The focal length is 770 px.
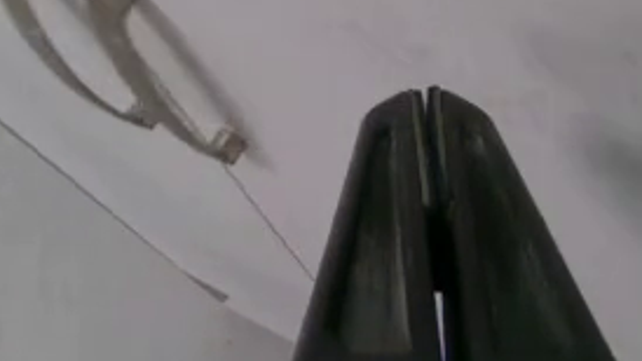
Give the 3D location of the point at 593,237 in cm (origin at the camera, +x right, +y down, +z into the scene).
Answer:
(8.1, 1.7, 22.5)

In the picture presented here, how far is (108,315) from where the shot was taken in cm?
111.7

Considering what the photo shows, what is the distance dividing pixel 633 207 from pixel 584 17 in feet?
0.23

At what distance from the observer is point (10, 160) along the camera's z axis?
126.3cm

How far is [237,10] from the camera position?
225 millimetres

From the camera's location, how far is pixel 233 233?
0.55 meters

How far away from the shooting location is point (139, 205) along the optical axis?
2.098 ft

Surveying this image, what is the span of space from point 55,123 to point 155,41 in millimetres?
266

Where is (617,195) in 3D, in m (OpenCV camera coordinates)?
(0.077, 0.004, 0.198)

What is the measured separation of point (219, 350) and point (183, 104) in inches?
30.68

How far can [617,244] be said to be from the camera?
22.2 centimetres

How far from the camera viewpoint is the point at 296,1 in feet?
0.67

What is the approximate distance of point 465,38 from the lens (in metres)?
0.17

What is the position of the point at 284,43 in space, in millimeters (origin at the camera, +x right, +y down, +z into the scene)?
(-10, -40, 227)

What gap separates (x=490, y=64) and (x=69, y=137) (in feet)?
1.36

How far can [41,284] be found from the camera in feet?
3.81
